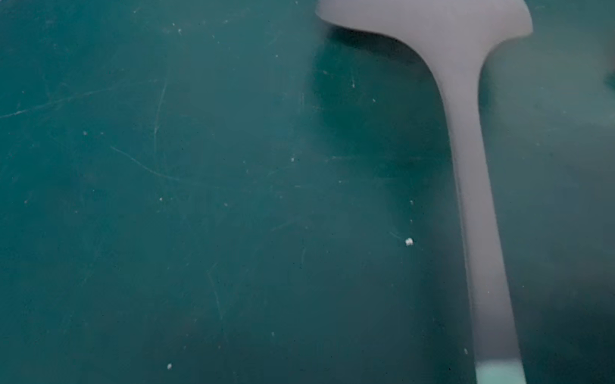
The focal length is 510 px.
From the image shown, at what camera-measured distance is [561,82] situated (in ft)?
0.792

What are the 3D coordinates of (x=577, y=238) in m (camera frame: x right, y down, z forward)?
(0.104, 0.017, 0.193)

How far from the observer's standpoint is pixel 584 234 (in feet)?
0.637

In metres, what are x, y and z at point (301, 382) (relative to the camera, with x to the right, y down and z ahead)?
(-0.001, 0.055, 0.164)

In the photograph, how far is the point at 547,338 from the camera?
171 mm

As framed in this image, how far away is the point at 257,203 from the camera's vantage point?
0.661ft

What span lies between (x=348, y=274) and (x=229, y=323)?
4.3 cm

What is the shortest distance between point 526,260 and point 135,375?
0.457ft

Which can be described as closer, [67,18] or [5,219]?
[5,219]

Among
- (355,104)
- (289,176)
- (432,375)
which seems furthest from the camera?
(355,104)

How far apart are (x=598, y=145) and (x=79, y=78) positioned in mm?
238

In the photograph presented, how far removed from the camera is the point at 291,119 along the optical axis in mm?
224

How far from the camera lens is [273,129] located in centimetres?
22.1

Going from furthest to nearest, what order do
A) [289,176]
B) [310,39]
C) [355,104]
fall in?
[310,39]
[355,104]
[289,176]

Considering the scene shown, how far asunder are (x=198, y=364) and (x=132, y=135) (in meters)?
0.099

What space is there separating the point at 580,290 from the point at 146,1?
0.782ft

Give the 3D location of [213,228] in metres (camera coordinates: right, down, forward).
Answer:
(-0.035, 0.013, 0.196)

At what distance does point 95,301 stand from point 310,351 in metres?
0.076

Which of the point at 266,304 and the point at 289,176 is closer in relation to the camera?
the point at 266,304

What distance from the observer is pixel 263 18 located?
261mm

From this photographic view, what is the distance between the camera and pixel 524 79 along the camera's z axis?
24.1cm

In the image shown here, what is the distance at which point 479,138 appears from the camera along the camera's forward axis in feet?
0.558

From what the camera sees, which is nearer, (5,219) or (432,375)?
(432,375)
